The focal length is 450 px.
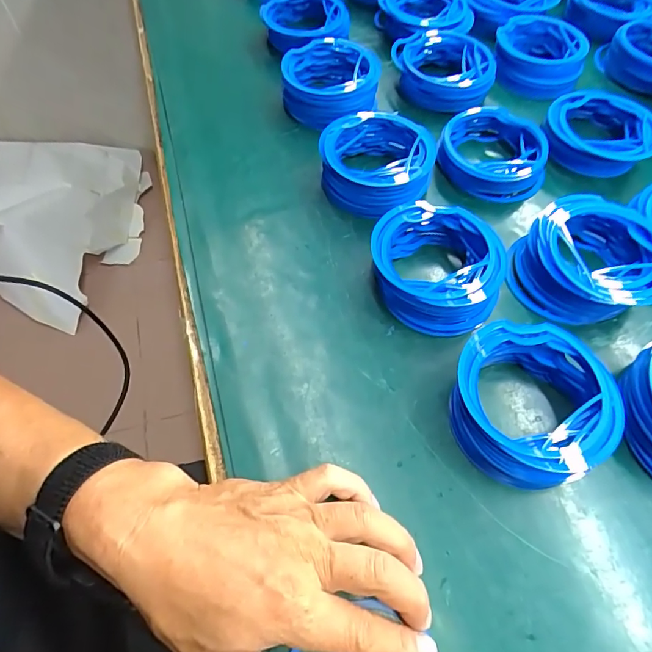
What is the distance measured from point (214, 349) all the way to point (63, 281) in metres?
1.04

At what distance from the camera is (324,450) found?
0.985ft

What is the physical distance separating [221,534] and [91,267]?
127.4cm

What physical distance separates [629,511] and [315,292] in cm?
25.9

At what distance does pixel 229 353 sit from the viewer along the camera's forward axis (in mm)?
337

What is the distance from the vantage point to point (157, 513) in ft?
0.76

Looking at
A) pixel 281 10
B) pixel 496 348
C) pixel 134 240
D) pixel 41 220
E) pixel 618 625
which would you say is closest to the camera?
pixel 618 625

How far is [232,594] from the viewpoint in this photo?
0.698 ft

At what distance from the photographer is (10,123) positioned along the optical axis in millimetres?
1477

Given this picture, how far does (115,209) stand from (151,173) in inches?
9.56

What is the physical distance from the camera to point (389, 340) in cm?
34.6

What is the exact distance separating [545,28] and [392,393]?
491mm

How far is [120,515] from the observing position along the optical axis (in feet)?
0.75

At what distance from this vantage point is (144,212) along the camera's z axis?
1.46 metres

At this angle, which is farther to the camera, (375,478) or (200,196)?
(200,196)

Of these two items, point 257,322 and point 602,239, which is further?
point 602,239

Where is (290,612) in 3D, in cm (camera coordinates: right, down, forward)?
(-1.7, 13.5, 21.2)

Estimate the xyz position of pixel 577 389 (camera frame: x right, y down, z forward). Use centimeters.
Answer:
(17.2, 4.3, 30.9)

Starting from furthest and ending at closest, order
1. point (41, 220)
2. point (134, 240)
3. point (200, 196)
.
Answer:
point (134, 240) > point (41, 220) > point (200, 196)

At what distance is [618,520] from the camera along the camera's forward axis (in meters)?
0.28

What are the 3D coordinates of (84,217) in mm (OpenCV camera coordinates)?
(-639, -287, 1194)

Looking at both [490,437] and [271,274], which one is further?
[271,274]

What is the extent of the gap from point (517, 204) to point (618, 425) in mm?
242
